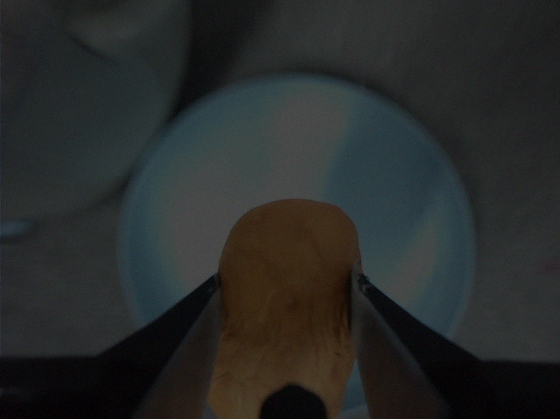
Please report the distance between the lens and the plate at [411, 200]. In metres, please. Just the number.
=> 0.239
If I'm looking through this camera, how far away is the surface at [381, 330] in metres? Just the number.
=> 0.097
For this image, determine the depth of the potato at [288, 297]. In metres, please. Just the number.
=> 0.117
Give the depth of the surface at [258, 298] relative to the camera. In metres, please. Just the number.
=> 0.117
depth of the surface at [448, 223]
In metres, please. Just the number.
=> 0.230
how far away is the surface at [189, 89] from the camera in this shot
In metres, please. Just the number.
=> 0.252
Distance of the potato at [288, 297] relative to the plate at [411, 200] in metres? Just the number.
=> 0.146
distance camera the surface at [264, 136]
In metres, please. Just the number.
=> 0.241
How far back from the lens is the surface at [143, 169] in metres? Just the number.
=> 0.232
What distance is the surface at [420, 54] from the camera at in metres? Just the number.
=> 0.238
